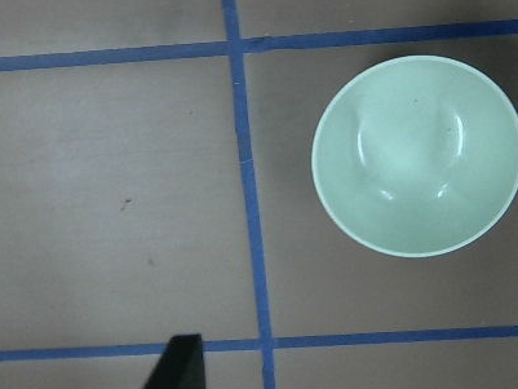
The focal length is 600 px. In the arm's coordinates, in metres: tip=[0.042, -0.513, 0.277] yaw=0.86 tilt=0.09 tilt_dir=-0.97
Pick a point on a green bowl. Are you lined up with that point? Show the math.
Green bowl: at (420, 144)
Going straight down, the gripper lands at: (365, 131)
Error right in the picture ≈ 0.040 m
Error up in the picture ≈ -0.011 m
Picture right, in the arm's axes = (cos(yaw), sin(yaw)) = (cos(0.86), sin(0.86)) = (0.652, 0.758)
Picture up, in the arm's axes = (-sin(yaw), cos(yaw)) = (-0.758, 0.652)
Move = error right × picture right + error up × picture up = 0.040 × (0.652, 0.758) + (-0.011) × (-0.758, 0.652) = (0.034, 0.023) m
New position = tip + move = (0.042, -0.513) + (0.034, 0.023) = (0.076, -0.490) m
Distance to move = √(0.034² + 0.023²) = 0.041 m
Lined up (within 0.02 m)? 0.041 ≥ 0.02, so no
